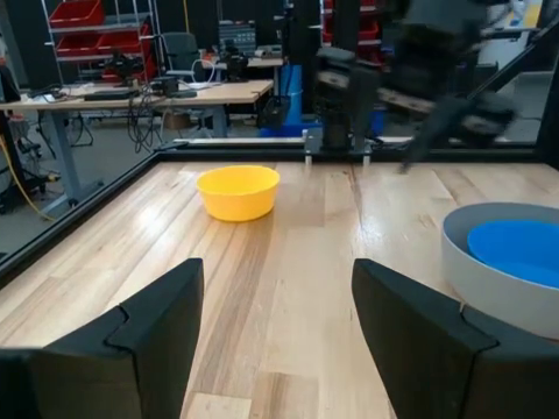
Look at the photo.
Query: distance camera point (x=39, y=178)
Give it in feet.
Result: 9.6 feet.
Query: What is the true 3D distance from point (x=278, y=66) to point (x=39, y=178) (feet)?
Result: 7.8 feet.
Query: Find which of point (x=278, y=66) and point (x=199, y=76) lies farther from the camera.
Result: Point (x=278, y=66).
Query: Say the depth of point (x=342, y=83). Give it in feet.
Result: 1.2 feet.
